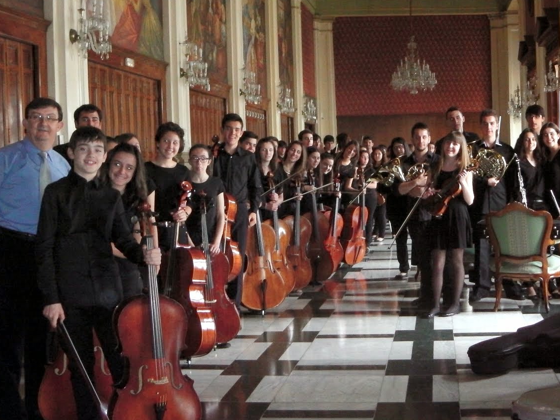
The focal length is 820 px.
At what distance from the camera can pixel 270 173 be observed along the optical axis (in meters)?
6.76

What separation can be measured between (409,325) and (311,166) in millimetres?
2629

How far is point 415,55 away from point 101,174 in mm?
20694

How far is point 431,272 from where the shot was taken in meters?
6.50

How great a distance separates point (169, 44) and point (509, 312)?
261 inches

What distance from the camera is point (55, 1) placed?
7.95 meters

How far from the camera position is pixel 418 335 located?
18.8ft

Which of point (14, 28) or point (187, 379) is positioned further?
point (14, 28)

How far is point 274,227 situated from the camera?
261 inches

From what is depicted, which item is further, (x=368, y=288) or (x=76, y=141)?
(x=368, y=288)

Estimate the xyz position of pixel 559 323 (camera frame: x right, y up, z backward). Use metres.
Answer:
(1.67, -0.68, -4.84)

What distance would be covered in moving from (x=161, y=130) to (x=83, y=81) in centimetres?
371

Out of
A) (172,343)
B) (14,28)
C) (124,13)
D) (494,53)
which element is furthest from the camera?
(494,53)

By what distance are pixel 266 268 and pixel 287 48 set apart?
46.3ft

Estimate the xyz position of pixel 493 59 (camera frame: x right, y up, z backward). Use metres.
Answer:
(6.21, 4.36, -23.49)

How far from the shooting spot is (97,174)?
11.9 feet

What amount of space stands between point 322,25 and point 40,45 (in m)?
17.0

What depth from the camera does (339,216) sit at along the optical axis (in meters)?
8.16

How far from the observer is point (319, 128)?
2358 centimetres

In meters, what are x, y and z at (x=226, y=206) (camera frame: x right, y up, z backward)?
(-0.36, 0.03, -5.53)

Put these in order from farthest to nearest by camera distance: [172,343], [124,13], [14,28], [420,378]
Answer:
[124,13], [14,28], [420,378], [172,343]

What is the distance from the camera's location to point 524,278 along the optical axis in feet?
21.0

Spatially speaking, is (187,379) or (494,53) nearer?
(187,379)
